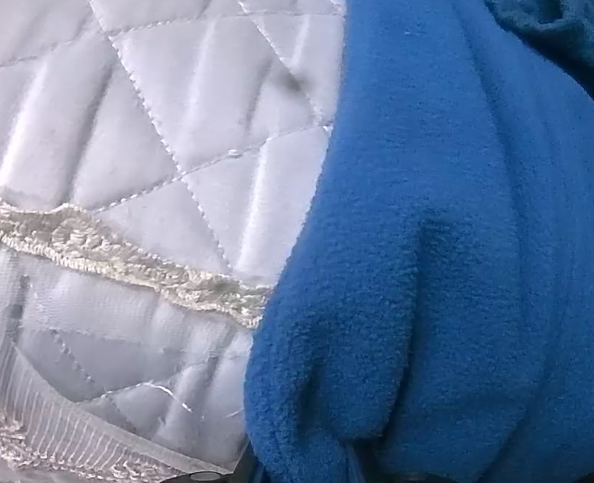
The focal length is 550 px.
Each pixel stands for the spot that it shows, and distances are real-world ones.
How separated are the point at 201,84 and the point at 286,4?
0.051 m

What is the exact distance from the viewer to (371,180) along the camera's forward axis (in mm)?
126

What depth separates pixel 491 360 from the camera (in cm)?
12.6

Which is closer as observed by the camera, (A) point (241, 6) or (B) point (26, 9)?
(B) point (26, 9)

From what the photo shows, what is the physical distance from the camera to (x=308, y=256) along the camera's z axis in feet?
0.373

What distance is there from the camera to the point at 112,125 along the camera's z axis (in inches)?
4.76

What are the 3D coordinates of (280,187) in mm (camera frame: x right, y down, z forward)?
(-4, -14, 135)

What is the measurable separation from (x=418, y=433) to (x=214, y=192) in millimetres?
76

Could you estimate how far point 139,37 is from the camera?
5.15 inches

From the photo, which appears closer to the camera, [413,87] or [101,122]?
[101,122]

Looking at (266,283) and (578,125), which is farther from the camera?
(578,125)

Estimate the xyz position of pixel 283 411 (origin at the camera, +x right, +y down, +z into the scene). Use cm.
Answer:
(-0.3, 3.4, 10.6)

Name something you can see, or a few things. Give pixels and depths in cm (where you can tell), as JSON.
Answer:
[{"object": "blue fleece garment", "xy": [491, 249]}, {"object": "white quilted bedspread", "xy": [51, 95], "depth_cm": 11.6}]

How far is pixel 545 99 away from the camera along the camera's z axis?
7.45 inches

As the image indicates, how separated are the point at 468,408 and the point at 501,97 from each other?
104mm

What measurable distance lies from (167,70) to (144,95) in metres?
0.010

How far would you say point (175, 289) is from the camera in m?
0.120

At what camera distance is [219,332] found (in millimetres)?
125
